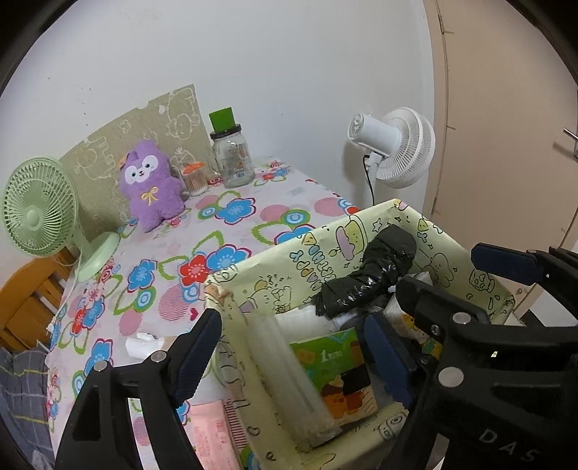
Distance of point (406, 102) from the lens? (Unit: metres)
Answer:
The camera is 0.722 metres from point (406, 102).
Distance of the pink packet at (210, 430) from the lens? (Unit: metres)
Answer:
The camera is 0.149 metres from the pink packet at (210, 430).
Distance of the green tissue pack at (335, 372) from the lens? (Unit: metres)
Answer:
The camera is 0.139 metres from the green tissue pack at (335, 372).
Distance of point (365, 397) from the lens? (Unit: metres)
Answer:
The camera is 0.129 metres from point (365, 397).
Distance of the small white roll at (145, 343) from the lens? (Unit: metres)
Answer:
The camera is 0.217 metres from the small white roll at (145, 343).
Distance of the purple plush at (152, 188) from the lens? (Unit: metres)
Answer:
The camera is 0.410 metres from the purple plush at (152, 188).
